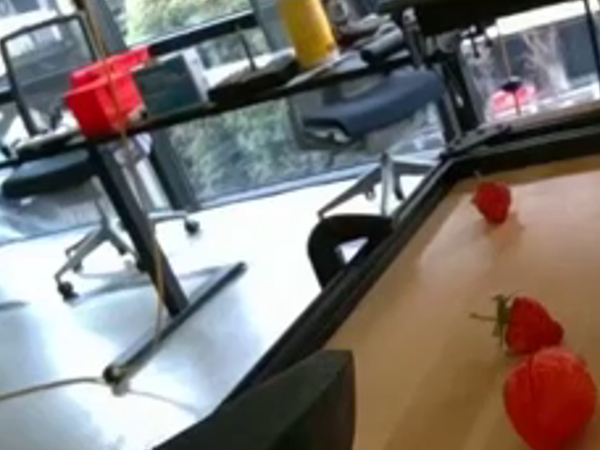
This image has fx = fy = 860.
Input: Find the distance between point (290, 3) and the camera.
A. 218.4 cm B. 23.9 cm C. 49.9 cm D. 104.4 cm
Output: A. 218.4 cm
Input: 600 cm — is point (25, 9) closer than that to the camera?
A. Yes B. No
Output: A. Yes
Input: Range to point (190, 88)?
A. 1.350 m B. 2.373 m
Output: B. 2.373 m
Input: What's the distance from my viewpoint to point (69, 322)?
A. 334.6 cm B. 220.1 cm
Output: A. 334.6 cm
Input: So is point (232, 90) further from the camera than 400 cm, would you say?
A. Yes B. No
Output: B. No
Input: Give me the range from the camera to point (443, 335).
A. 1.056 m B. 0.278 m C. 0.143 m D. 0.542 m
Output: D. 0.542 m
